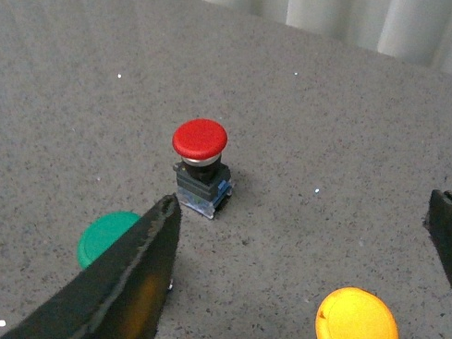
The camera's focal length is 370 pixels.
Determine whether the gripper is lined up with the yellow button @ x=351, y=313 to a tolerance of 50 mm. True or false? False.
